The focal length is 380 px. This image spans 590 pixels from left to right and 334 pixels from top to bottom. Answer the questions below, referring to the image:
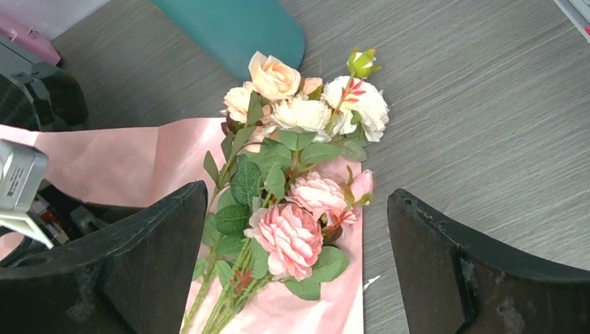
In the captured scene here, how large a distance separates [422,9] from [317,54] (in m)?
0.13

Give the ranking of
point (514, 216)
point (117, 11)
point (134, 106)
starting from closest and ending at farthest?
point (514, 216) < point (134, 106) < point (117, 11)

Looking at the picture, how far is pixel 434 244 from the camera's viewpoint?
9.8cm

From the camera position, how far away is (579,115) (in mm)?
334

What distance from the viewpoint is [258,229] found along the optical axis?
1.173ft

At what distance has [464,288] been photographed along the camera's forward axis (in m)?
0.08

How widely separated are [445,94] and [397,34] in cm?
9.0

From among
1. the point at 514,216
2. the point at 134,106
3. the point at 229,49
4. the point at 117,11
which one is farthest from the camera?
the point at 117,11

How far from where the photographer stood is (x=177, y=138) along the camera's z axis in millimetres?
455

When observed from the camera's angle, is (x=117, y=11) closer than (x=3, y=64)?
No

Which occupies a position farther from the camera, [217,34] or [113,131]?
[113,131]

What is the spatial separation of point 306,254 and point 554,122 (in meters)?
0.26

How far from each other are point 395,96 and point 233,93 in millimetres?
172

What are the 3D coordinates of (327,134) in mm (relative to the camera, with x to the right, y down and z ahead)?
(31, -31, 360)

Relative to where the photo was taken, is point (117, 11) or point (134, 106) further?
point (117, 11)

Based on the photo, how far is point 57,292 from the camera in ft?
0.20

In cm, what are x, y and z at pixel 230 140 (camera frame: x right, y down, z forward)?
(-6.5, -2.7, 38.3)

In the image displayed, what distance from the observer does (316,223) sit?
35.8cm

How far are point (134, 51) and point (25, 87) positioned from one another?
0.26 metres

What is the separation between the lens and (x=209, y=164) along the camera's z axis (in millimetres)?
434

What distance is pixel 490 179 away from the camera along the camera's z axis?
35.0cm

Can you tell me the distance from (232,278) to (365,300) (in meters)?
0.13

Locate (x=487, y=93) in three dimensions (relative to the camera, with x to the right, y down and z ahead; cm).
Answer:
(19.0, -7.2, 36.7)
